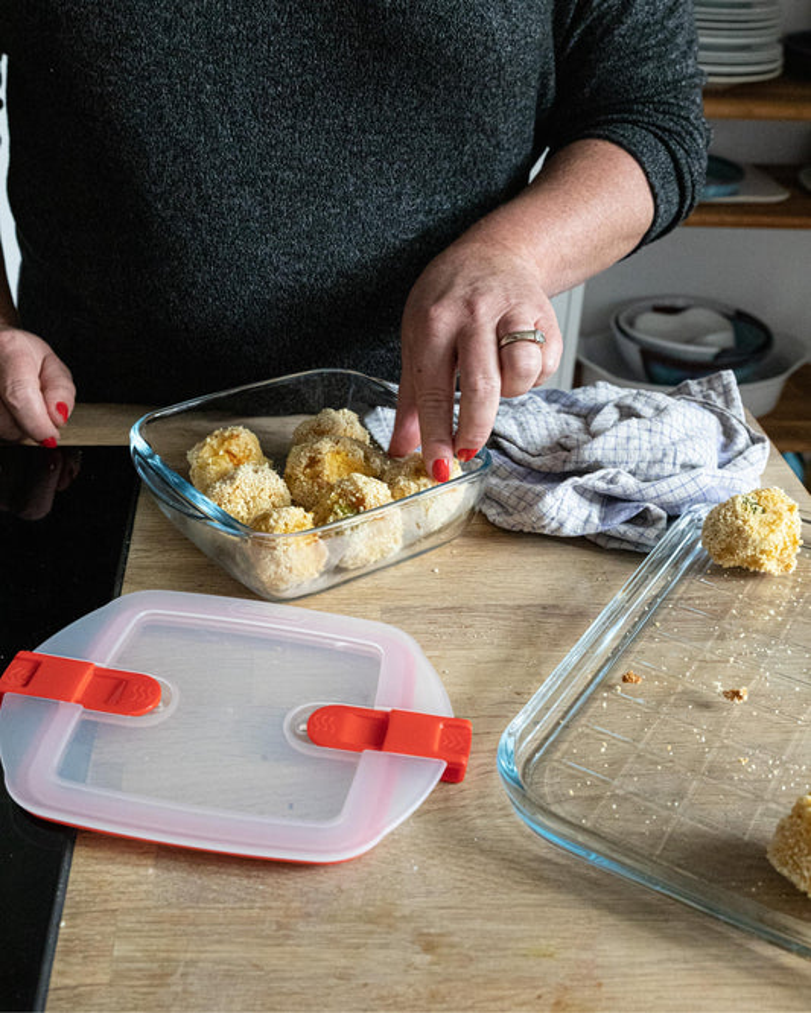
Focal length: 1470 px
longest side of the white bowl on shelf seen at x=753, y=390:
28.4 centimeters
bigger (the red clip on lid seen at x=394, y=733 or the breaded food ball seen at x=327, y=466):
the red clip on lid
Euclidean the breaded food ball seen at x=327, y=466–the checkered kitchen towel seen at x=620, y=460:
17.8 centimeters
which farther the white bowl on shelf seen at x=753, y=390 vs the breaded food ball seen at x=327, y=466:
the white bowl on shelf
